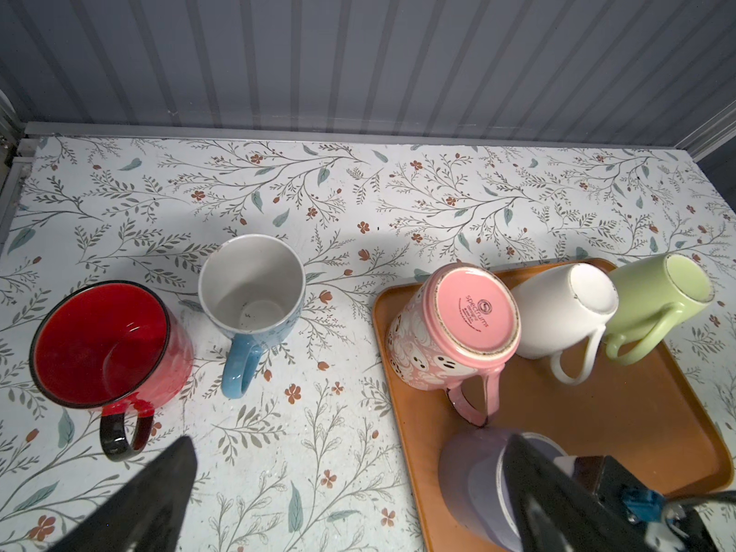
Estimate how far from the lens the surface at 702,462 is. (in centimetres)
It's roughly 37.7 cm from the lens.

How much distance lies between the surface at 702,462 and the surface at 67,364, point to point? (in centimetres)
roughly 64.6 cm

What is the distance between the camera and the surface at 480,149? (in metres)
Around 0.529 m.

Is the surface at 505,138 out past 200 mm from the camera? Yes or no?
yes

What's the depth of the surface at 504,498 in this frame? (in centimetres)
The depth is 22.1 cm.

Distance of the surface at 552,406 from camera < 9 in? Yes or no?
no

